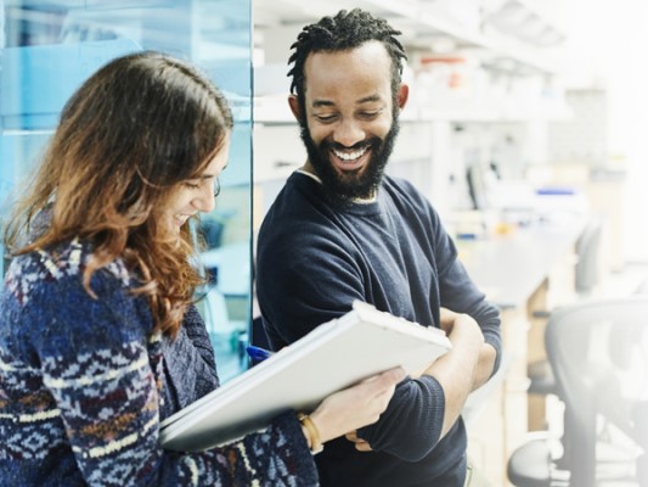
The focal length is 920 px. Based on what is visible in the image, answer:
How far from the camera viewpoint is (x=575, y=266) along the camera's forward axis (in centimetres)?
506

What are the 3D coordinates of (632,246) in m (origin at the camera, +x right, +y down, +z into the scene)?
(2.80, 0.03, 8.21)

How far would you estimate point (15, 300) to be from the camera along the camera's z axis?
92 cm

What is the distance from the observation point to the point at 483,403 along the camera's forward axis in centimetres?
234

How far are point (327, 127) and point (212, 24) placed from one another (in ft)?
1.00

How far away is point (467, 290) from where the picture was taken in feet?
5.50

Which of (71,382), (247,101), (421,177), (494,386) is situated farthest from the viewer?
(421,177)

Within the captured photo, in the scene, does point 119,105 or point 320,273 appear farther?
point 320,273

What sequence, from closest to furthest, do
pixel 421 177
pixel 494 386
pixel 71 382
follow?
pixel 71 382 → pixel 494 386 → pixel 421 177

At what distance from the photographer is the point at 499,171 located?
6849 millimetres

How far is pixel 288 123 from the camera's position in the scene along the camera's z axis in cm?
257

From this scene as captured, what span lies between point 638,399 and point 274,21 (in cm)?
148

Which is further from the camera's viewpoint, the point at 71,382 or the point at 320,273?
the point at 320,273

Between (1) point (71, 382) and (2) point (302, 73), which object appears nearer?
(1) point (71, 382)

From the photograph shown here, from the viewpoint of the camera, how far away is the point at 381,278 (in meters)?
1.41

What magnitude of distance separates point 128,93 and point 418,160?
370cm

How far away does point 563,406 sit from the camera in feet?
7.44

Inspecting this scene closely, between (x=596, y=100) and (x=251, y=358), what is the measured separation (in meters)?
7.39

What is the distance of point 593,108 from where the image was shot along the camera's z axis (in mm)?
8163

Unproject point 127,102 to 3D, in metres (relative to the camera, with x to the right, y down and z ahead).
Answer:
(-0.21, -0.15, 0.97)

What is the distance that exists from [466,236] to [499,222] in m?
0.67

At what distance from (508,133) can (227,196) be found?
613cm

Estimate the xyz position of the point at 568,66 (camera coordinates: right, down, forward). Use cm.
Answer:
(185, -134, 688)
